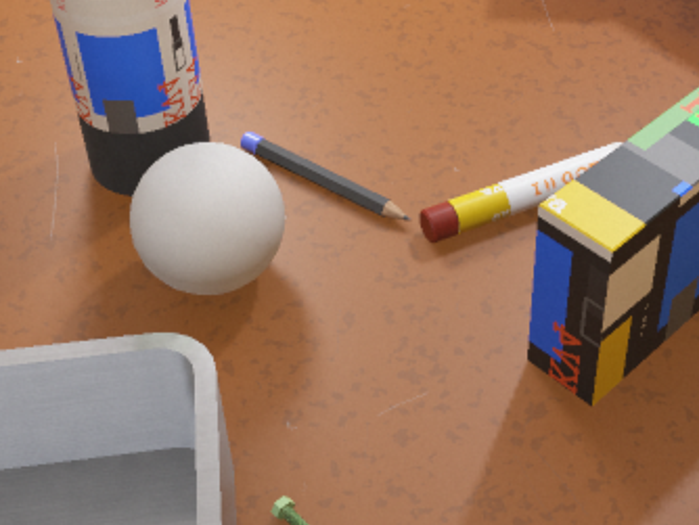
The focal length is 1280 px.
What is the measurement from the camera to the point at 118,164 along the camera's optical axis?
0.62 m

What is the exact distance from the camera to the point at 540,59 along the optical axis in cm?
69.4

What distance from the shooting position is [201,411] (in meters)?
0.46

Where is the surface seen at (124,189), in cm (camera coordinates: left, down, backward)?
(10.8, -3.6, -62.8)

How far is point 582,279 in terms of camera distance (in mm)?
485

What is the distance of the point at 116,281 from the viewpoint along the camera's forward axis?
592 millimetres

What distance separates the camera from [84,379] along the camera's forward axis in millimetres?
487

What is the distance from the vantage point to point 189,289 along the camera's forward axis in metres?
0.56

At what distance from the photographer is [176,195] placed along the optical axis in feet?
1.76

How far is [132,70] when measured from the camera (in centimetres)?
57.6
